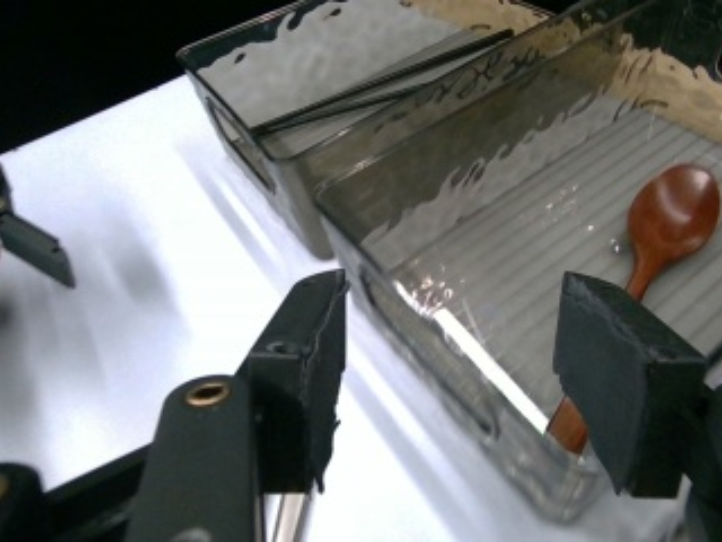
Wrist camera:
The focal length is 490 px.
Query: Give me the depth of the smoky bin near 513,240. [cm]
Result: 27.1 cm
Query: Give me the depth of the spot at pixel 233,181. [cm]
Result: 35.9 cm
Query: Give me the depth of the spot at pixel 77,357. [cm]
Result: 28.7 cm
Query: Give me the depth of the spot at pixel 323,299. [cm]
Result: 8.8 cm
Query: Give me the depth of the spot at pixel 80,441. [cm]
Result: 25.3 cm
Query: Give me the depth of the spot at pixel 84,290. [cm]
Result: 32.1 cm
